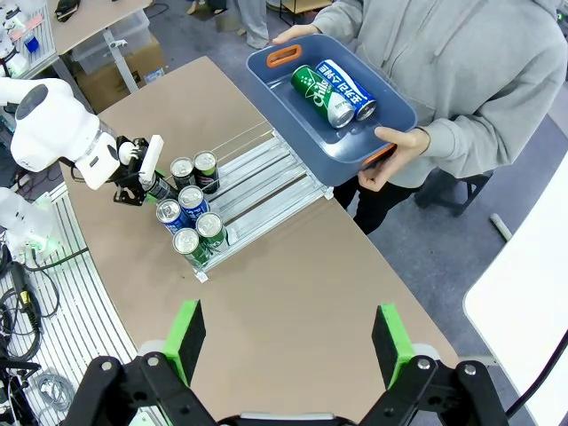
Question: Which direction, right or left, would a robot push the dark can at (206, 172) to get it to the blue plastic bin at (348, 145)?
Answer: right

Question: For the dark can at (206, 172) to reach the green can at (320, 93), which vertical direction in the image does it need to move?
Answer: up

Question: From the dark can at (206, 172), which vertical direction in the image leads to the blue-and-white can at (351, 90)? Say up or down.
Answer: up

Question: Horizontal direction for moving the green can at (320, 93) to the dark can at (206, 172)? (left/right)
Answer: left

